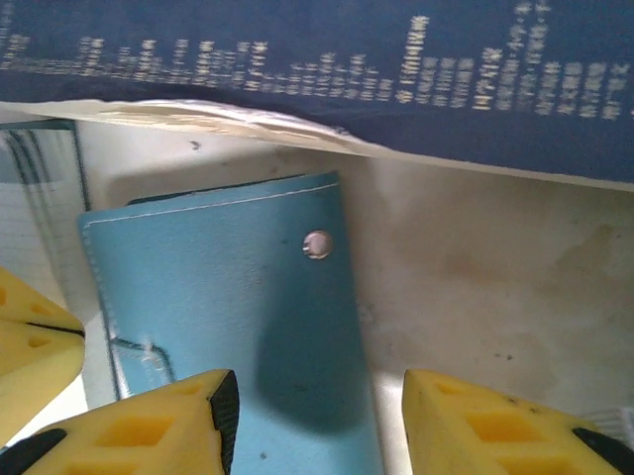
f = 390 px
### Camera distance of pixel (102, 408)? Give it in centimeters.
7 cm

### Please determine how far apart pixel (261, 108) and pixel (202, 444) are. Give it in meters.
0.07 m

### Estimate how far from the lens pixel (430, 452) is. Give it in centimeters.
7 cm

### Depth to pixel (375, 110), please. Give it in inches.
3 in

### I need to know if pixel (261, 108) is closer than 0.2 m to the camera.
Yes

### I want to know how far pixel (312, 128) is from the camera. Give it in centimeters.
8 cm

